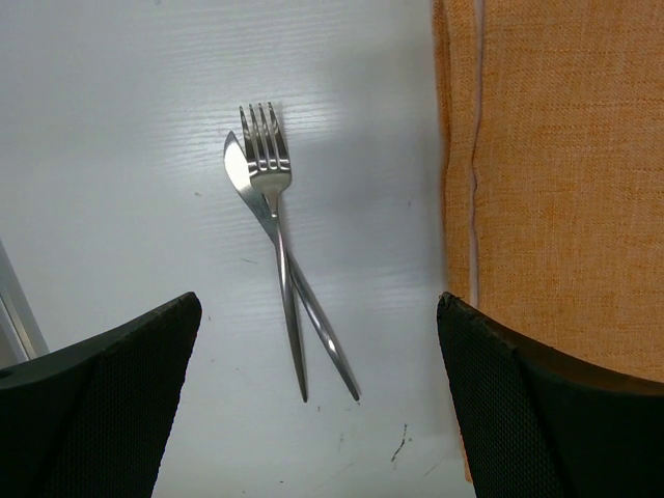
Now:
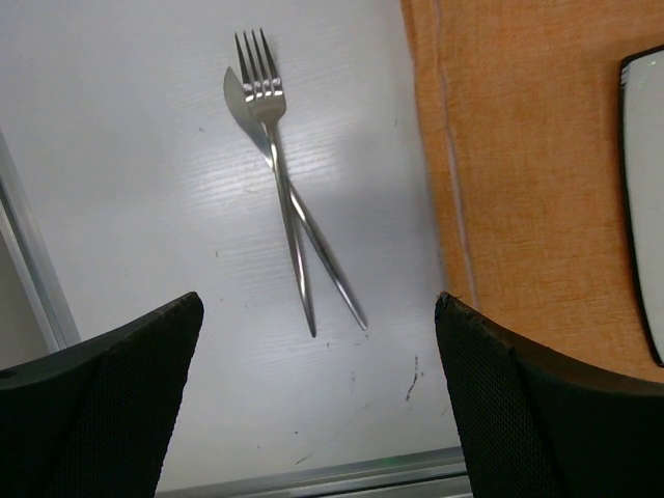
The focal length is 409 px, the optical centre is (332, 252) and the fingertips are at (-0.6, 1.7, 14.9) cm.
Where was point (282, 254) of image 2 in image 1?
[278, 326]
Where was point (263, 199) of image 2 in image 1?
[260, 271]
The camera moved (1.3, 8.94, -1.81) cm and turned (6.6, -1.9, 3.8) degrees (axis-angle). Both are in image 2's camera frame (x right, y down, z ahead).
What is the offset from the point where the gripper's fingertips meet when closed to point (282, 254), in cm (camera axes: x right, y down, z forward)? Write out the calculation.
Match in image 1: (278, 326)
Lens distortion: small
Corrected for the turn = (278, 326) rotated by (-6.6, 1.9, -3.8) degrees = (297, 379)
Shift in y = 379 - 254 = 125 px
Pixels from centre = 379 - 252 = 127 px
Depth = (focal length × move down - pixels from centre × move ahead) / shift = (409 × 8.94 - 127 × (-1.81)) / 125 = (3656.46 - (-229.87)) / 125 = 3886.33 / 125 = 31.1 cm
Right of the camera = (x - centre x) × depth / focal length = (282 - 332) × 31.1 / 409 = -3.8 cm
Down from the camera = (y - centre y) × depth / focal length = (254 - 252) × 31.1 / 409 = 0.2 cm
From the fingertips = (right, down, depth) - fingertips = (-3.8, 0.2, 31.1) - (-0.6, 1.7, 14.9) = (-3.2, -1.5, 16.2) cm
Between the fingers? no
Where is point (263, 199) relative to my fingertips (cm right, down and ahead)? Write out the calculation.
Match in image 1: (260, 271)
Lens distortion: small
Corrected for the turn = (260, 271) rotated by (-6.6, 1.9, -3.8) degrees = (276, 323)
Shift in y = 323 - 199 = 124 px
Pixels from centre = 323 - 252 = 71 px
Depth = (focal length × move down - pixels from centre × move ahead) / shift = (409 × 8.94 - 71 × (-1.81)) / 124 = (3656.46 - (-128.51)) / 124 = 3784.97 / 124 = 30.5 cm
Right of the camera = (x - centre x) × depth / focal length = (263 - 332) × 30.5 / 409 = -5.1 cm
Down from the camera = (y - centre y) × depth / focal length = (199 - 252) × 30.5 / 409 = -4.0 cm
From the fingertips = (right, down, depth) - fingertips = (-5.1, -4.0, 30.5) - (-0.6, 1.7, 14.9) = (-4.5, -5.7, 15.6) cm
Between the fingers? no
